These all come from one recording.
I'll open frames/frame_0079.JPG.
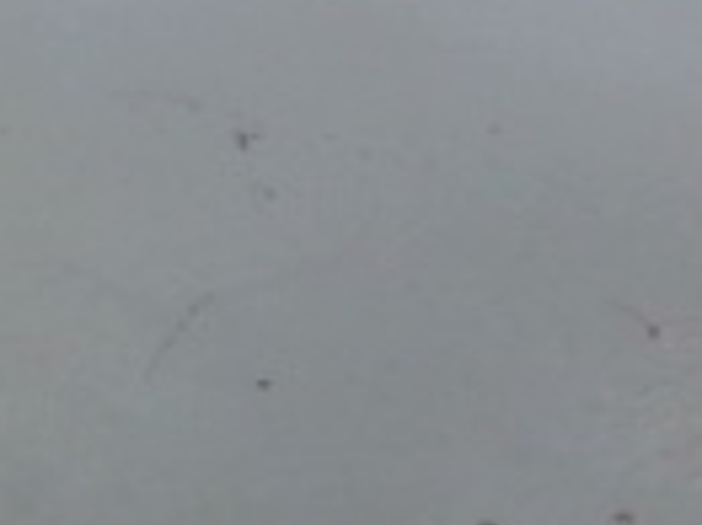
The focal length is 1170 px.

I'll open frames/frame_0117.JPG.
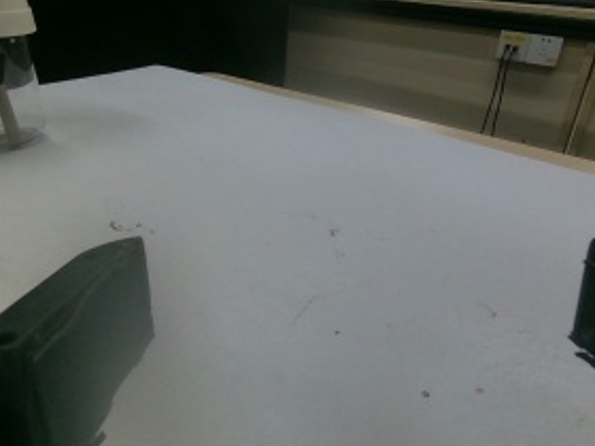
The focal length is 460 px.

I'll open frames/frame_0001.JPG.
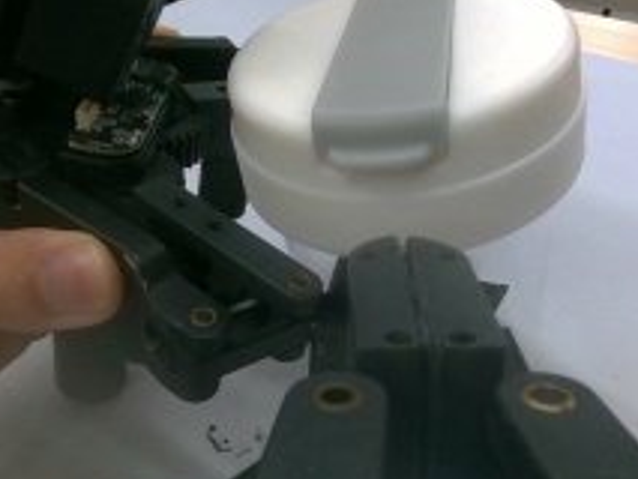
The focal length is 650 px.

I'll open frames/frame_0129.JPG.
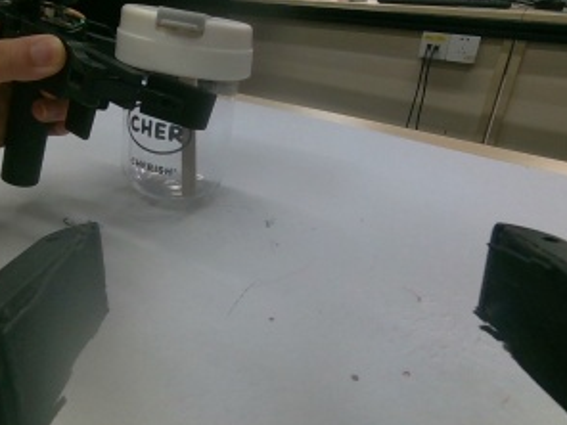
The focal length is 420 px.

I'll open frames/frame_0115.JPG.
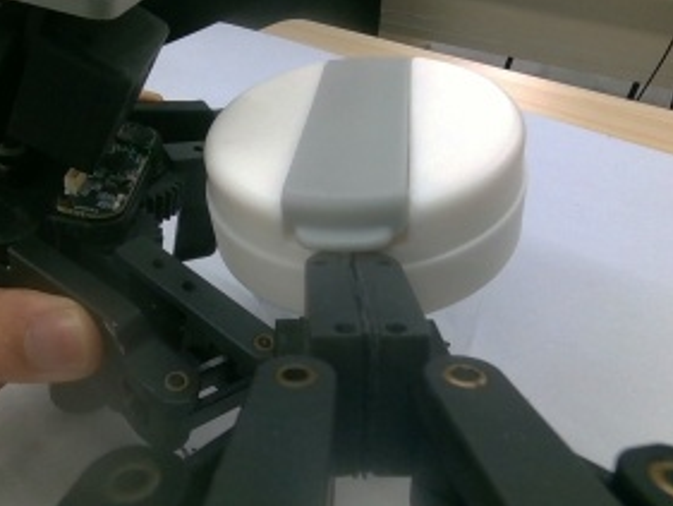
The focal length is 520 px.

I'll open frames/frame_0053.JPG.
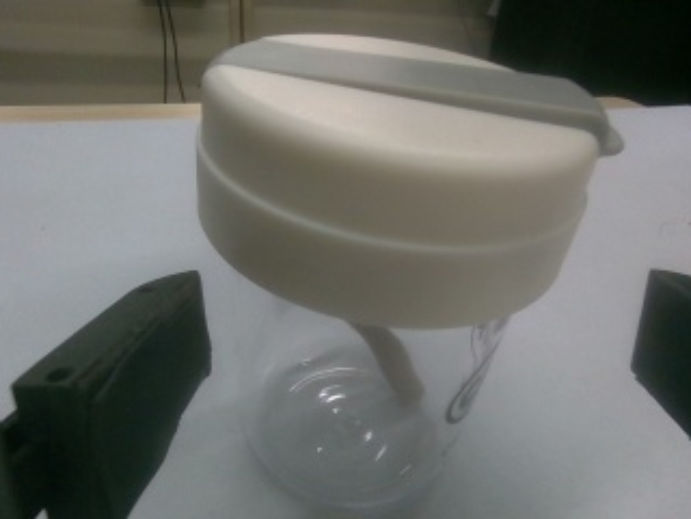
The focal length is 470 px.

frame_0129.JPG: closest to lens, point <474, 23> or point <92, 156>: Point <92, 156>.
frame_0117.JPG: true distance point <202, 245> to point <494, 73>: 137 centimetres.
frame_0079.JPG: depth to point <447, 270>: 24 centimetres.
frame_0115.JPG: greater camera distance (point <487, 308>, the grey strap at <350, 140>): Point <487, 308>.
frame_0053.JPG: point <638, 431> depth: 17 centimetres.
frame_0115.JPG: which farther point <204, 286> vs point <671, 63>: Point <671, 63>.
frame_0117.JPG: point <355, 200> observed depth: 32 centimetres.
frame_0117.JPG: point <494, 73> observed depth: 137 centimetres.
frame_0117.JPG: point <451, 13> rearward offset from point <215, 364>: 118 centimetres.
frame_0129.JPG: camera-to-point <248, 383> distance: 17 centimetres.
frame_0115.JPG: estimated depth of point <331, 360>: 8 centimetres.
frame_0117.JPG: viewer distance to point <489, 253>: 26 centimetres.
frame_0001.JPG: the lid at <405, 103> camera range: 12 centimetres.
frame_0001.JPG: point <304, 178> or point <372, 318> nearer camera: Point <372, 318>.
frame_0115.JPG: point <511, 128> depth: 11 centimetres.
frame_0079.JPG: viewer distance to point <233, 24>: 33 centimetres.
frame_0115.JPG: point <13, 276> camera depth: 11 centimetres.
